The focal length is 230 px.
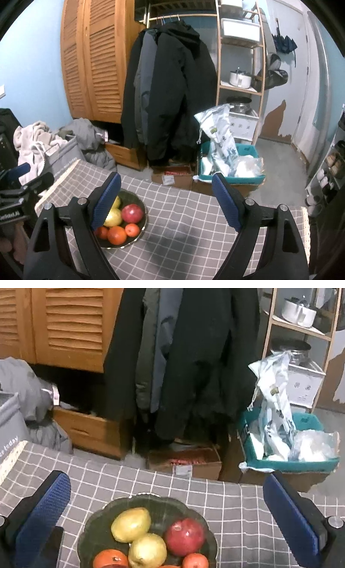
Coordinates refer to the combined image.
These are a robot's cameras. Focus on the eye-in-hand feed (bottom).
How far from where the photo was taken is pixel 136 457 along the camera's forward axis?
41.72 inches

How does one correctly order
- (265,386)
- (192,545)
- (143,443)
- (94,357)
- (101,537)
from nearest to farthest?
(192,545) < (101,537) < (265,386) < (94,357) < (143,443)

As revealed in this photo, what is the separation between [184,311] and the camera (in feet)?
1.831

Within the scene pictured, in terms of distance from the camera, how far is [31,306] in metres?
0.663

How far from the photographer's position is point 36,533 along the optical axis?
75 mm

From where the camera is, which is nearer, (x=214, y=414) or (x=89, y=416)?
(x=214, y=414)

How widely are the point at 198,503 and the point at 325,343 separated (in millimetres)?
1102

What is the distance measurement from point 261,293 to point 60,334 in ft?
2.956

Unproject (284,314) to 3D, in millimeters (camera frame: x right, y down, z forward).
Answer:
(469, -451, 793)

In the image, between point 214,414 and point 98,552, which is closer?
point 98,552

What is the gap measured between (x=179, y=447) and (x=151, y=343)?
49.8 centimetres

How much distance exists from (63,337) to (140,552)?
740 mm

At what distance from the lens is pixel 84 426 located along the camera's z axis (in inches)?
37.18

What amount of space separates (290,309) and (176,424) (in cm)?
64.3

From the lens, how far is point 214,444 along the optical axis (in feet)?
3.370

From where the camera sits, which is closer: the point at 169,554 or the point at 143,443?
the point at 169,554

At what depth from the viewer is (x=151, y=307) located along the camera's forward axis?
1.866 feet

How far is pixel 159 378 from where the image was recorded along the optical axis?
66.3 centimetres

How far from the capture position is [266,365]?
61.0cm

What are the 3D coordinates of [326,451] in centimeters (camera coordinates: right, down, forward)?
(53.0, 9.3, 67.6)

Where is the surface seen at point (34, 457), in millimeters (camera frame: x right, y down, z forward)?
(-340, 82, 503)

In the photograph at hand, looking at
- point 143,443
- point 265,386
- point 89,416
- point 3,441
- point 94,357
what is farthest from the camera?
point 143,443

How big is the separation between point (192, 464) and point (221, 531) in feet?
1.436
